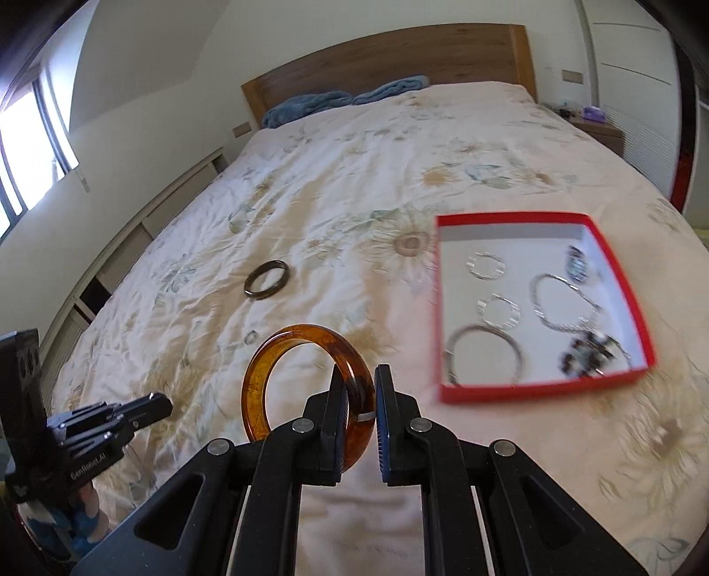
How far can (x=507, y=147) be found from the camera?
50.0cm

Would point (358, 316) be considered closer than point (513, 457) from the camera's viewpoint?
No

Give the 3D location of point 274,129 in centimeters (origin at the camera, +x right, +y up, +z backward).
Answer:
(-47.6, 94.5, -122.5)

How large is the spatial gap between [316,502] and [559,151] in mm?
771

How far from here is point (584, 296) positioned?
219 millimetres

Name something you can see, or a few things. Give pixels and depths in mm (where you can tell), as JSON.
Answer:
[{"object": "amber bangle", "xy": [306, 380]}, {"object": "window", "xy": [22, 146]}, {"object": "red box", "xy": [531, 390], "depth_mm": 164}, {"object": "nightstand", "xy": [595, 126]}]

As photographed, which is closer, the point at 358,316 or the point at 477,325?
the point at 477,325

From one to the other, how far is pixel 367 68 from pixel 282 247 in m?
1.510

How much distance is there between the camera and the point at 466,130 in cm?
64.4

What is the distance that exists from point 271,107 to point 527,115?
159.3 cm

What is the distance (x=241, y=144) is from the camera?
5.781 ft

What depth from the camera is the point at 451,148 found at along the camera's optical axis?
1.822 ft

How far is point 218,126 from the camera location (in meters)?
1.628

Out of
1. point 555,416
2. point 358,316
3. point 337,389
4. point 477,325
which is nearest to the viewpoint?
point 337,389

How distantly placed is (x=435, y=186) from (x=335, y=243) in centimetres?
20.6

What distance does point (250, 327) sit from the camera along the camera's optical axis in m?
0.336

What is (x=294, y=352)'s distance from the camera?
0.290 m

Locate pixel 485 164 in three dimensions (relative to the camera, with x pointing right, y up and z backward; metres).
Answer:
(0.245, 0.272, -0.452)
